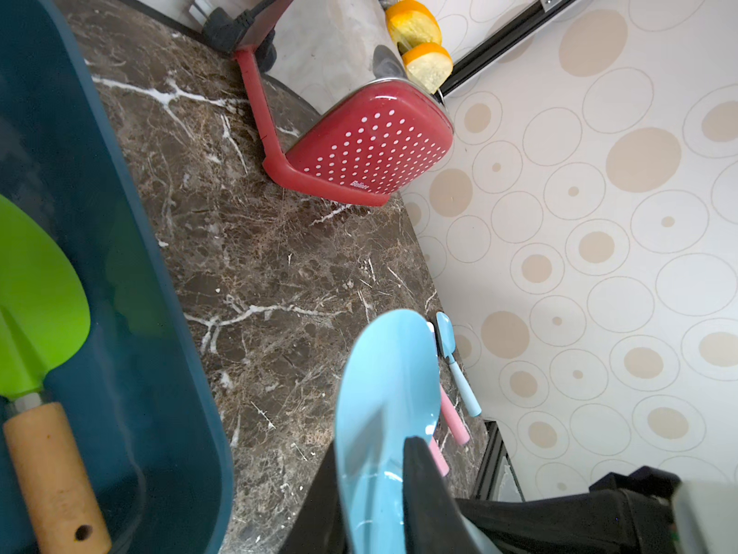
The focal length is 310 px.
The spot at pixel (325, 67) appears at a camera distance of 33.1 cm.
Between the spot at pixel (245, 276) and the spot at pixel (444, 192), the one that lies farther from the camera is the spot at pixel (444, 192).
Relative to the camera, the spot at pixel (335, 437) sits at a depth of 6.7 cm.
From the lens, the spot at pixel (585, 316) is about 62.9 cm away.
